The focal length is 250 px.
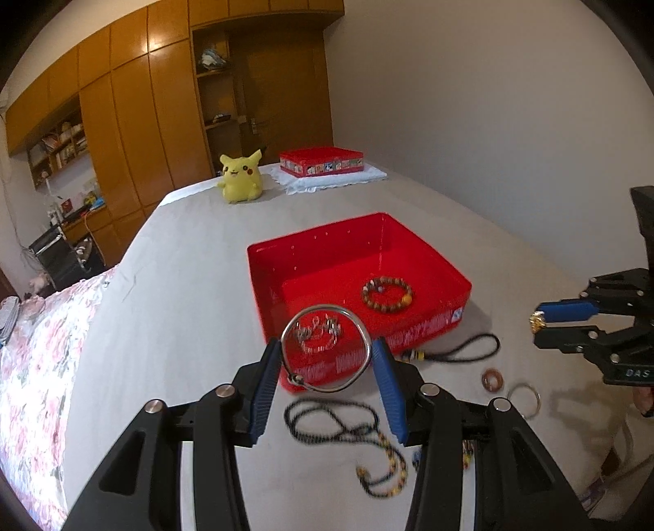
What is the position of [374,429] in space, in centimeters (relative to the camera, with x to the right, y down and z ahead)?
(4.8, 15.1, 21.5)

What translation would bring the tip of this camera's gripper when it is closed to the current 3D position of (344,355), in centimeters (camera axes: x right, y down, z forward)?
(1.8, 4.1, 10.8)

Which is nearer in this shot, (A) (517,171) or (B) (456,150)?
(A) (517,171)

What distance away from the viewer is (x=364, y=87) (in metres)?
1.615

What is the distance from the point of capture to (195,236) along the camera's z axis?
57.4cm

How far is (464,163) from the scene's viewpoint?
1071mm

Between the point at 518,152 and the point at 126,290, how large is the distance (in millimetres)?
1422

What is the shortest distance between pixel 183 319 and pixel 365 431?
0.314 metres

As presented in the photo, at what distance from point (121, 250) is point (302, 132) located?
2.301 m

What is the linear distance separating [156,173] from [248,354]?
2159mm

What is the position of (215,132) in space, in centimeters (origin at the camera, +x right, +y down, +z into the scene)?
(-102.9, -134.6, 186.9)

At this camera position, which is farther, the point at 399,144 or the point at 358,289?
the point at 399,144

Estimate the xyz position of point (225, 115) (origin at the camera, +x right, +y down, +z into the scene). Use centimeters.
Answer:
(-87.8, -140.7, 169.8)

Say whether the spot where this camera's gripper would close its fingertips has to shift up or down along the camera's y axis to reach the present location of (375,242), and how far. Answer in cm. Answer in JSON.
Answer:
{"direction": "up", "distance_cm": 10.1}

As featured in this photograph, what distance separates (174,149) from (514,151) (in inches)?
90.95

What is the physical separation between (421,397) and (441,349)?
24.1 centimetres

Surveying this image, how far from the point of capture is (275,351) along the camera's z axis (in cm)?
10.7

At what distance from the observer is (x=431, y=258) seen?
33.7 centimetres

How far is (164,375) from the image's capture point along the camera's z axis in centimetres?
26.9

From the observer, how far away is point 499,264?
400 millimetres

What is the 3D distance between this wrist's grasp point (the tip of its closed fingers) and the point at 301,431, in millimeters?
151

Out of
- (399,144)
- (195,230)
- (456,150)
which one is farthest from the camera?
(399,144)

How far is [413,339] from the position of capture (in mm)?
272

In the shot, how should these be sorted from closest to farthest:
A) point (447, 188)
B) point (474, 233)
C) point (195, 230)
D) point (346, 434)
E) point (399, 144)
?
point (346, 434) < point (474, 233) < point (195, 230) < point (447, 188) < point (399, 144)

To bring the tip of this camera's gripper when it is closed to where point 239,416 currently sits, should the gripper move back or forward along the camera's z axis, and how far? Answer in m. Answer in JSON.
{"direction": "back", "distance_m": 0.062}

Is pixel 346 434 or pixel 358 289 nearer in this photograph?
pixel 346 434

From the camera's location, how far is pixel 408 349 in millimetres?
275
